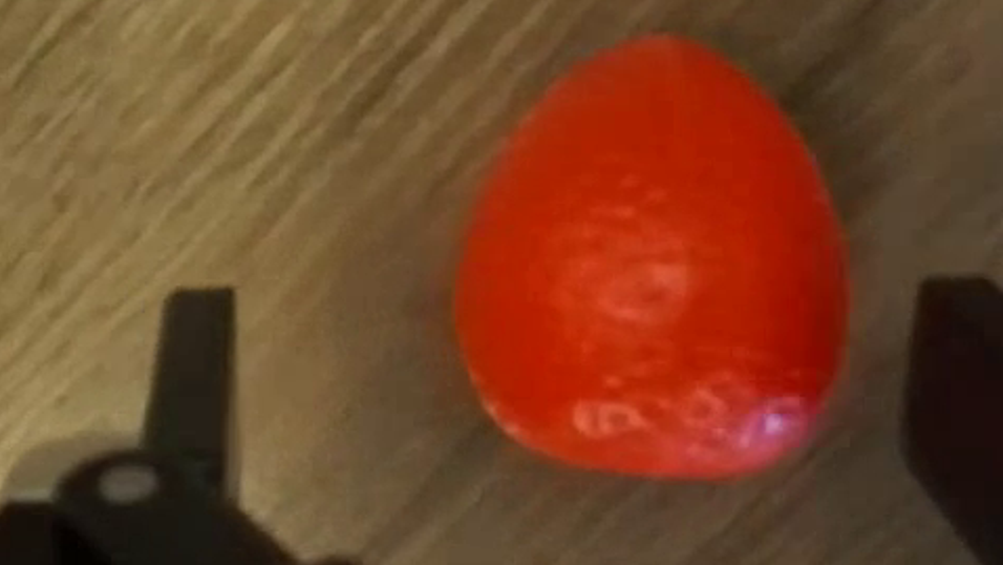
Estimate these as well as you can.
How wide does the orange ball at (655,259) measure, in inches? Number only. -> 1.6
